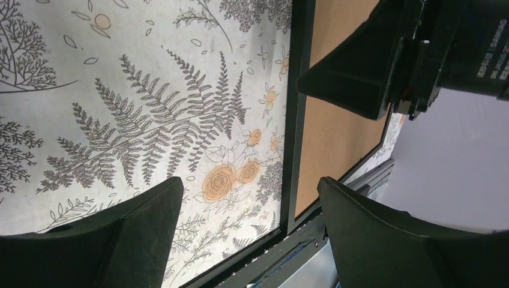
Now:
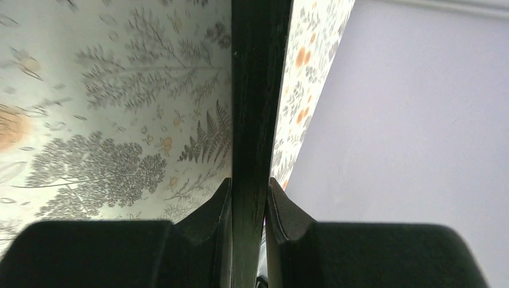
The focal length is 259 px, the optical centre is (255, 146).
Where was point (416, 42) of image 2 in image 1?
out of view
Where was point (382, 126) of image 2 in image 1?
out of view
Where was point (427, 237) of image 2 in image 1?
on the gripper
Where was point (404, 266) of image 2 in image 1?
on the gripper
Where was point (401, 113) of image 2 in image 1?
out of view
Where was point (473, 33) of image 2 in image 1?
out of view
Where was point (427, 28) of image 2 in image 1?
out of view
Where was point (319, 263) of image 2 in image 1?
on the gripper
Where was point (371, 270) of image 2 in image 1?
on the gripper
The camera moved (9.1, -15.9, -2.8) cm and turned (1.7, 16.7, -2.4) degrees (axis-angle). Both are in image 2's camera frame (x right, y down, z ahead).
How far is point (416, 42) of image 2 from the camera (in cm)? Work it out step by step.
In image 1: out of view, so can't triangulate
Depth ≈ 66.2 cm
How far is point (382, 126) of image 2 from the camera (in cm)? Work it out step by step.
In image 1: out of view, so can't triangulate
Depth ≈ 72.8 cm
